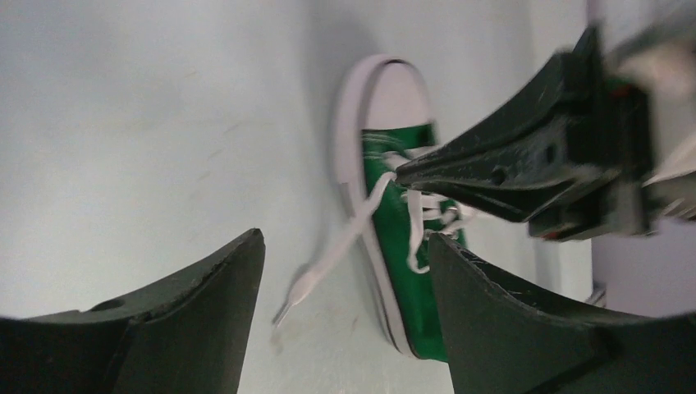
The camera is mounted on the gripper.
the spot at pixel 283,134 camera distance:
24.3 centimetres
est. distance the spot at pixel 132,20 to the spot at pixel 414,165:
17.2 centimetres
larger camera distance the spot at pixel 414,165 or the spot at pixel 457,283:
the spot at pixel 414,165
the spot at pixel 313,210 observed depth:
26.0 centimetres
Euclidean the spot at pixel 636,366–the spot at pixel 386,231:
22.0 centimetres
